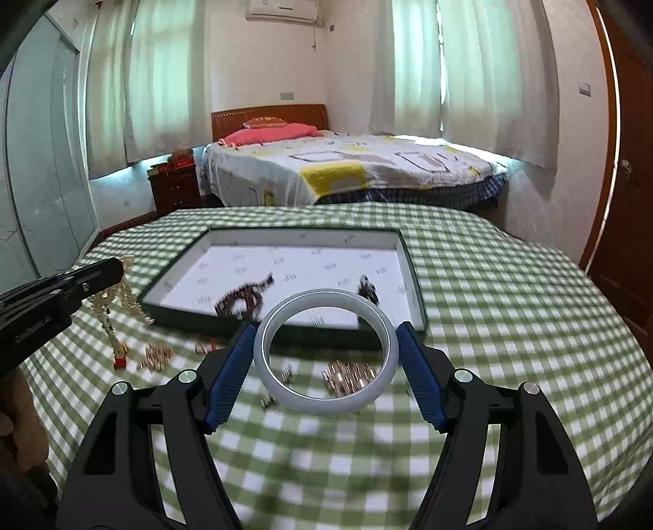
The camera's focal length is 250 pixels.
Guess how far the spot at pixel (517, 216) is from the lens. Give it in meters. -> 1.33 metres.
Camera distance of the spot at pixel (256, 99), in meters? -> 2.27 metres.
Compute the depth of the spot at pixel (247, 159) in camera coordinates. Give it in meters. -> 1.02 metres.
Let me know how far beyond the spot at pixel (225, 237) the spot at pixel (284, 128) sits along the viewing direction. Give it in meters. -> 1.71 metres.
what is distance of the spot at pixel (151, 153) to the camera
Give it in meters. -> 1.82 metres.
